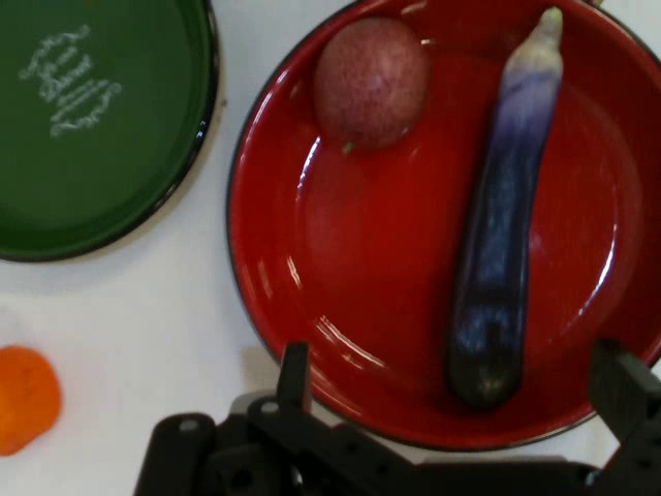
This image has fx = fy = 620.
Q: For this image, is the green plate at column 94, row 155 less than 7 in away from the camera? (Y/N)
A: N
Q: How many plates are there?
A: Two plates
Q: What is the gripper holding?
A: The gripper isn't holding anything.
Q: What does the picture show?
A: A robot gripper is above a white surface with a red plate holding an eggplant and a round reddish fruit, beside a green plate and an orange object.
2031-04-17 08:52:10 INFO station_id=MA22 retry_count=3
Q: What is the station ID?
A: The station ID is MA22.
